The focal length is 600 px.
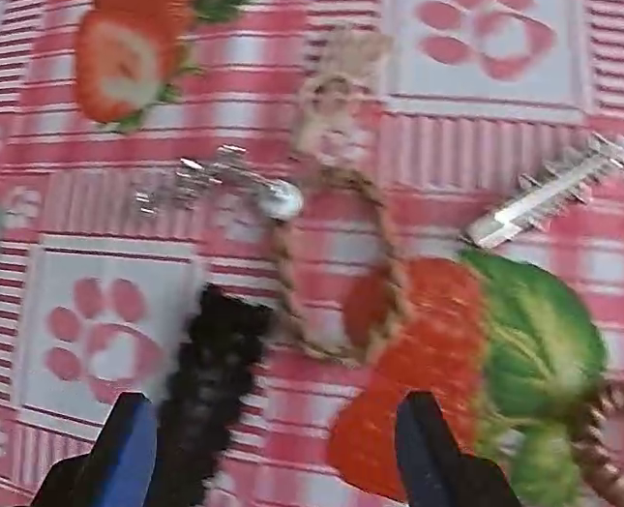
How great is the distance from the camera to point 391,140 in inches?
7.48

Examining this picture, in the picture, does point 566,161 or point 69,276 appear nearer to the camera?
point 566,161

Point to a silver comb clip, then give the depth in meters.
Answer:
(560,190), 0.173 meters

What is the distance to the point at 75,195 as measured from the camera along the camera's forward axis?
0.211 metres

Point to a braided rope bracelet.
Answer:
(337, 265)

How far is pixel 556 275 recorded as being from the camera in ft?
0.564

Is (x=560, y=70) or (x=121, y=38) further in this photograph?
(x=121, y=38)

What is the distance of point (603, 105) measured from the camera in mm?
178

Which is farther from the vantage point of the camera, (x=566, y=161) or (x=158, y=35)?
(x=158, y=35)

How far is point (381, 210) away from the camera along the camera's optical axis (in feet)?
0.600

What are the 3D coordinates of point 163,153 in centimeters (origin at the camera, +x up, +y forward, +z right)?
(3.6, 20.5, -5.3)

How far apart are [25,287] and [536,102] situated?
195 millimetres

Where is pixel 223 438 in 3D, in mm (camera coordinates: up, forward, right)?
(-59, 181, -27)

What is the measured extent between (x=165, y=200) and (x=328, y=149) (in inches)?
2.31

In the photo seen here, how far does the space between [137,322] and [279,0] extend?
12.8 cm

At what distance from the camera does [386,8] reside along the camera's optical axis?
0.199m

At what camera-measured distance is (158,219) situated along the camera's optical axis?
0.200 meters

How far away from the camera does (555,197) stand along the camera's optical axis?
173mm

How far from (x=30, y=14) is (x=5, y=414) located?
176 mm
